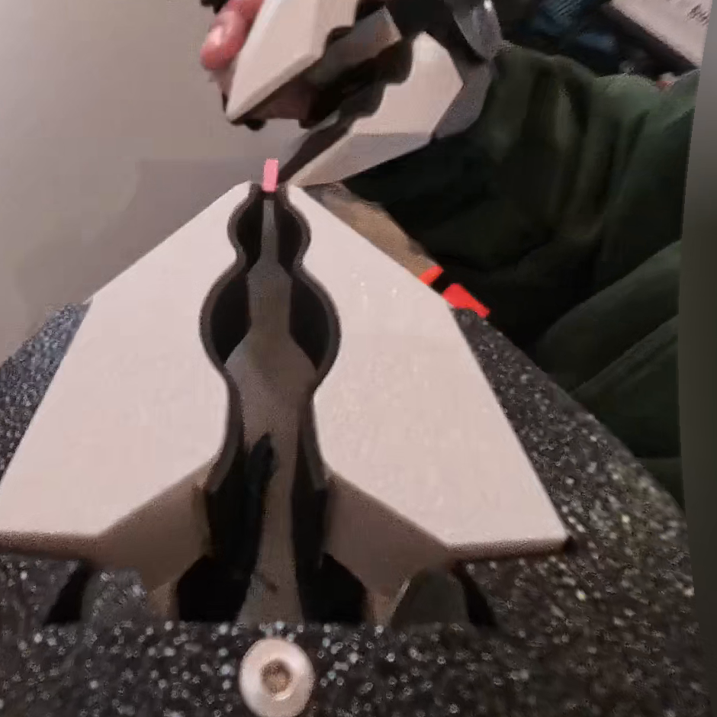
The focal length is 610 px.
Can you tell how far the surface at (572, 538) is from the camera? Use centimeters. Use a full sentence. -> Measured from the camera, the surface at (572, 538) is 7.3 centimetres away.
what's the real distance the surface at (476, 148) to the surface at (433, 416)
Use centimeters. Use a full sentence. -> The distance of the surface at (476, 148) from the surface at (433, 416) is about 28.2 centimetres.
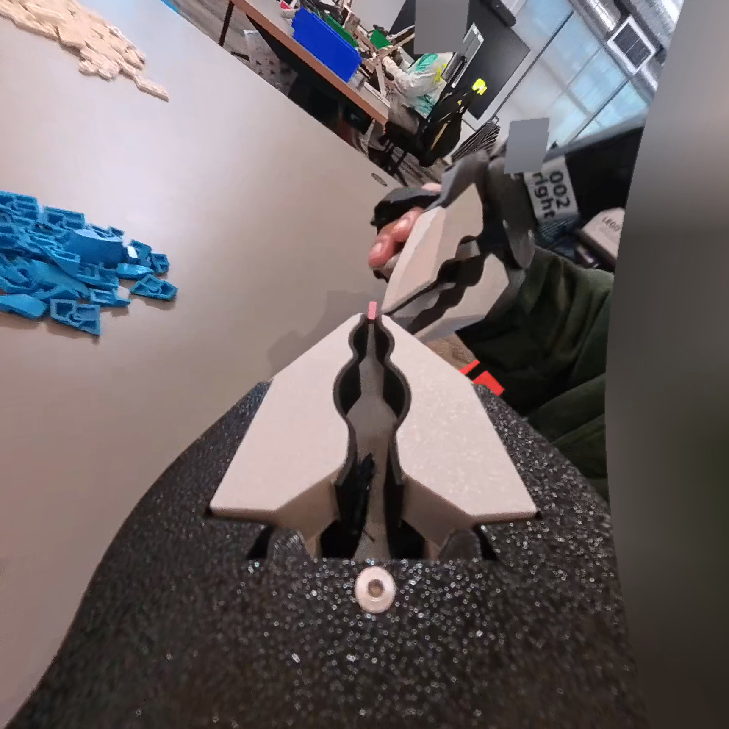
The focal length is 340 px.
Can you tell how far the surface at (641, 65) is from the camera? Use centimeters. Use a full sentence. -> Measured from the camera, the surface at (641, 65) is 432.9 centimetres away.
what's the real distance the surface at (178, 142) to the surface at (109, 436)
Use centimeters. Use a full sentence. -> The distance of the surface at (178, 142) from the surface at (109, 436) is about 27.3 centimetres.
